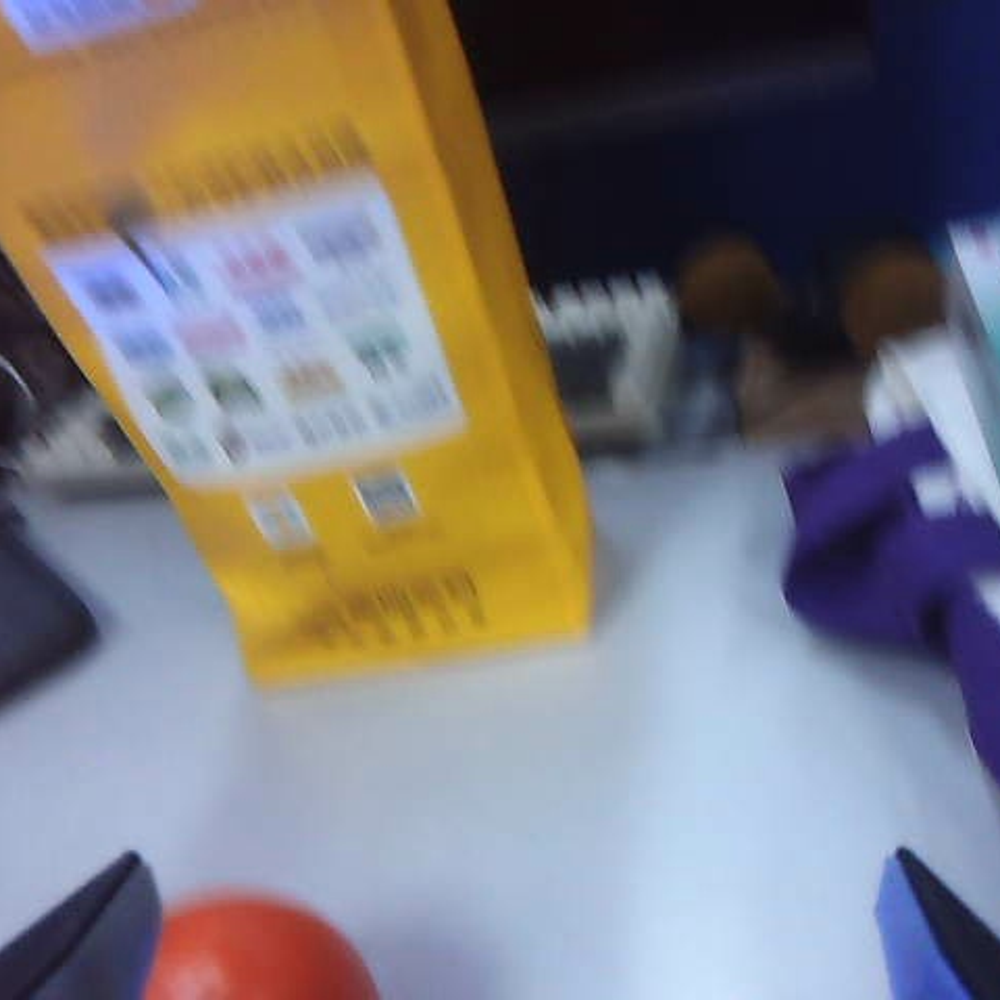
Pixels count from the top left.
1. If you counted objects on each side of the photo's vertical midline, which side's count, right or left, would leave out the orange at (255, 951)?
Right
2. Nudging the orange at (255, 951) so it sits nearer the image's vertical centre line means moving it which way, left or right?
Right
3. Suppose the planner mirrors the frame horizontally. Which side, left or right, holds the yellow paper bag at (286, 353)?
Right
